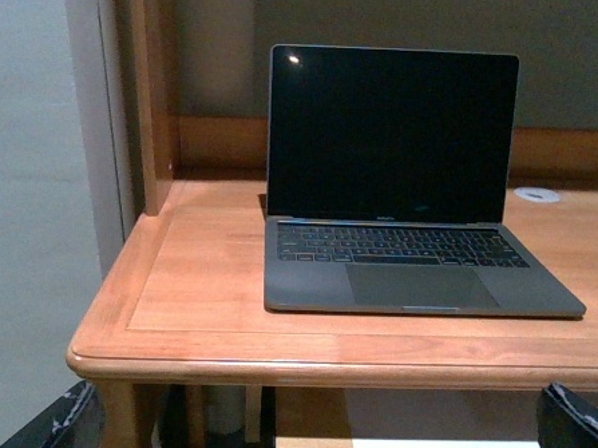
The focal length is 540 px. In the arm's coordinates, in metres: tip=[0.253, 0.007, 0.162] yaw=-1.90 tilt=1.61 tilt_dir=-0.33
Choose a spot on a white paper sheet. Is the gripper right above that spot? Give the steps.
White paper sheet: pixel (416, 439)
Spot straight below the gripper: below the picture
Offset right in the picture ≈ 0.111 m
Offset up in the picture ≈ 0.236 m
Picture right, in the arm's axes = (cos(yaw), sin(yaw)) = (cos(-1.90), sin(-1.90)) = (-0.323, -0.946)
Picture up, in the arm's axes = (-sin(yaw), cos(yaw)) = (0.946, -0.323)
Move = offset right · picture right + offset up · picture up = 0.111 · (-0.323, -0.946) + 0.236 · (0.946, -0.323) = (0.187, -0.181) m
New position = tip + move = (0.253, 0.007) + (0.187, -0.181) = (0.440, -0.174) m
Length of the move = √(0.187² + (-0.181)²) = 0.260 m
Lined up (within 0.02 m)? 0.260 ≥ 0.02, so no
